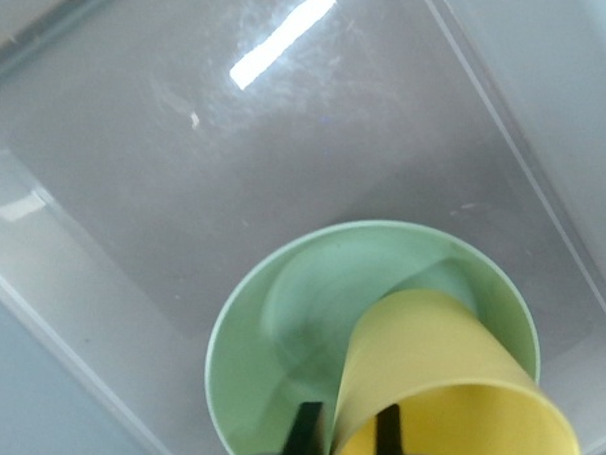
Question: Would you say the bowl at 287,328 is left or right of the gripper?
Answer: left

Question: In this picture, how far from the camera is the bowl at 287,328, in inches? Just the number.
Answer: 8.9

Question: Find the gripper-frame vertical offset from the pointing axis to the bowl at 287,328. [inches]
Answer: up by 0.7

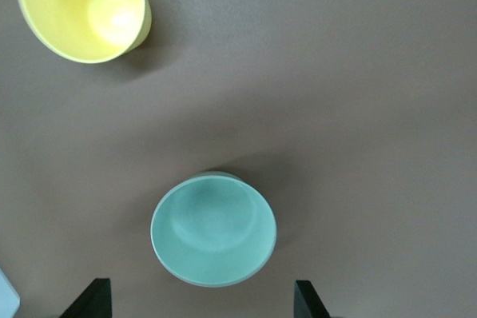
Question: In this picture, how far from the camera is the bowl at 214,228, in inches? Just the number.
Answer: 13.2

